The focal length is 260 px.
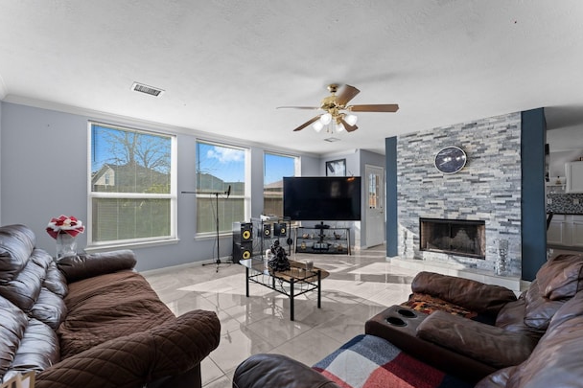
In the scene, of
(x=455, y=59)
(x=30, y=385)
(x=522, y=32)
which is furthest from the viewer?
(x=455, y=59)

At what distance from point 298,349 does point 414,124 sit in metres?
3.70

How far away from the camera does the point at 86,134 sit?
11.5ft

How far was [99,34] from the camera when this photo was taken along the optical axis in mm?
1897

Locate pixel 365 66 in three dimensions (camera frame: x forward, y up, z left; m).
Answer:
(2.40, 1.14, -0.66)

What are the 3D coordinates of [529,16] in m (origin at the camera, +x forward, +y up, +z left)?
(1.77, 1.16, -1.55)

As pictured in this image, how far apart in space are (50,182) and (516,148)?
617 centimetres

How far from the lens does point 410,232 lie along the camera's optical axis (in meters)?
4.79

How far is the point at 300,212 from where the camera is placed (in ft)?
18.4

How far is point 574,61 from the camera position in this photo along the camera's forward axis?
234 centimetres

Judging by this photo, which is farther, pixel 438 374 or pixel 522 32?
pixel 522 32

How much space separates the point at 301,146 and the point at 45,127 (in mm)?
4240

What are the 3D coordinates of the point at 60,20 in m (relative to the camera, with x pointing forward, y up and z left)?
(1.75, 1.17, 1.55)

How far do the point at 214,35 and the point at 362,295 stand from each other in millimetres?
3158

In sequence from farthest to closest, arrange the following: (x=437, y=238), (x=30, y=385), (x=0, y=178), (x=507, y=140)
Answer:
(x=437, y=238) → (x=507, y=140) → (x=0, y=178) → (x=30, y=385)

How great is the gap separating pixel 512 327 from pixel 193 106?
364cm

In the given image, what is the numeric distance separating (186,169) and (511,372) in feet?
14.7

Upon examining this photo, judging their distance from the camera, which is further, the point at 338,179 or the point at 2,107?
the point at 338,179

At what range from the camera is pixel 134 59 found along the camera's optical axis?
88.2 inches

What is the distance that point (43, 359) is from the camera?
3.64 feet

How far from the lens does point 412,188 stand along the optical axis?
15.7 ft

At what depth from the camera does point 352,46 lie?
2.09 meters

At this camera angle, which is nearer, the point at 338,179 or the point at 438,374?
the point at 438,374
